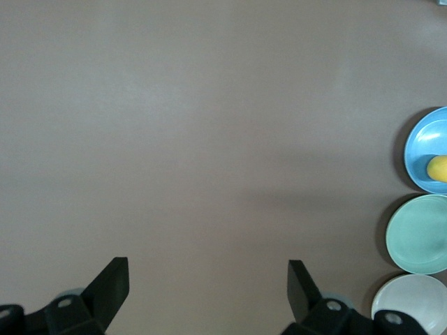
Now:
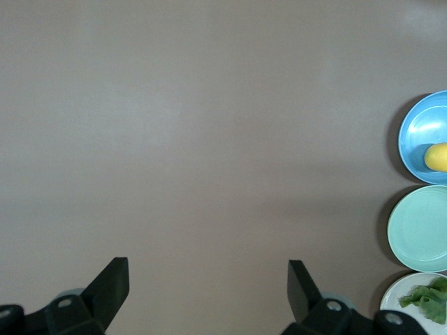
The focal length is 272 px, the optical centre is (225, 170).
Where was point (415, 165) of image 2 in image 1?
[418, 173]
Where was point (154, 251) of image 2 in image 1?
[162, 241]
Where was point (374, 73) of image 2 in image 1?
[387, 83]
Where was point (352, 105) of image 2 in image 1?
[364, 113]
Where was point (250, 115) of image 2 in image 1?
[265, 115]
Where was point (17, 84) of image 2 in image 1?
[33, 67]
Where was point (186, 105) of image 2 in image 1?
[204, 100]
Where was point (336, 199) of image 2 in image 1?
[341, 202]
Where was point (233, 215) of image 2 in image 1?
[242, 211]
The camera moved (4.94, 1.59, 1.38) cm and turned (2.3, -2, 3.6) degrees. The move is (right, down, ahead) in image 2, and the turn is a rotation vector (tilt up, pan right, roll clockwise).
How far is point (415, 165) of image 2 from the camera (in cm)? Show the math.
Match in image 1: (418, 173)
Lens distortion: small
Without the rotation = (418, 173) rotated by (-2.3, 2, -3.6) degrees = (433, 171)
Parallax in x = 433 - 415 = 18 px
Pixels from centre = 433 - 225 = 208 px
Depth = (focal length · move right - pixels from centre · move ahead) / parallax = (272 · 4.94 - 208 · 1.38) / 18 = (1343.68 - 287.04) / 18 = 1056.64 / 18 = 58.7 cm
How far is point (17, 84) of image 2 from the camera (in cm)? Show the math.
Match in image 1: (33, 67)
Lens distortion: small
Without the rotation = (33, 67) rotated by (-2.3, 2, -3.6) degrees = (44, 93)
Parallax in x = 44 - 17 = 27 px
Pixels from centre = 44 - 225 = -181 px
Depth = (focal length · move right - pixels from centre · move ahead) / parallax = (272 · 4.94 - (-181) · 1.38) / 27 = (1343.68 - (-249.78)) / 27 = 1593.46 / 27 = 59.0 cm
